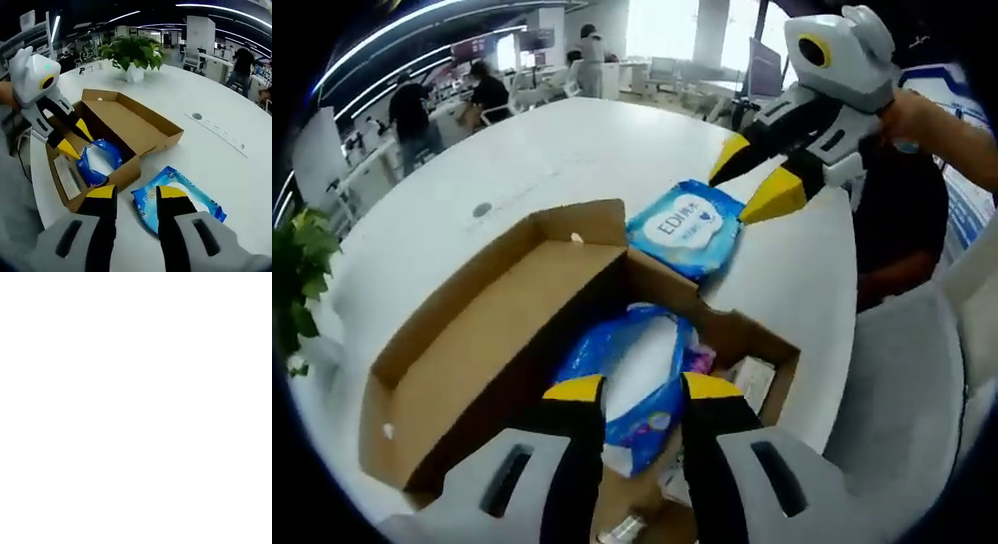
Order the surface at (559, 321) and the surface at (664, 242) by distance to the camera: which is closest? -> The surface at (559, 321)
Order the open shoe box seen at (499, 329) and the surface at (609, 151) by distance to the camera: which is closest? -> The open shoe box seen at (499, 329)
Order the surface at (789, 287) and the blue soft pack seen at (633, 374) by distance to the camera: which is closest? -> The blue soft pack seen at (633, 374)
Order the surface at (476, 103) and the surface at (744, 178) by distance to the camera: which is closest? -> The surface at (744, 178)
